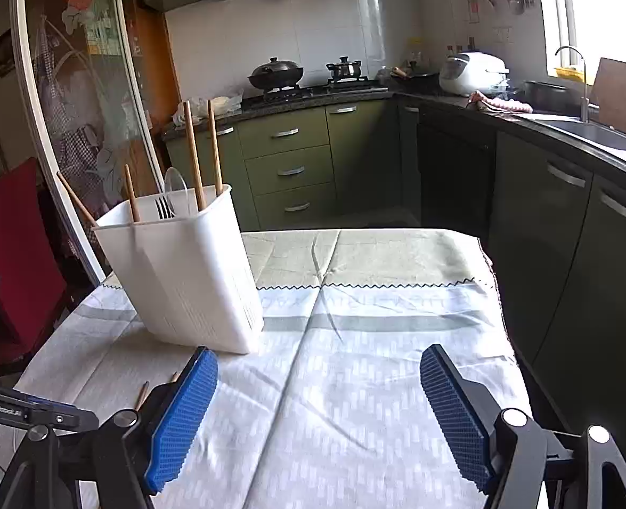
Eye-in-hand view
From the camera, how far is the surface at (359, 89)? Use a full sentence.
The surface at (359, 89) has a depth from the camera of 1.7 m.
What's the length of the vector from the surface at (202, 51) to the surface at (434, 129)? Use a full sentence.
As the crow flies, the surface at (202, 51) to the surface at (434, 129) is 1.6 m.
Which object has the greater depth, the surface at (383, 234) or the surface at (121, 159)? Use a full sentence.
Comparing how far the surface at (383, 234) and the surface at (121, 159) are from the camera, the farther is the surface at (121, 159).
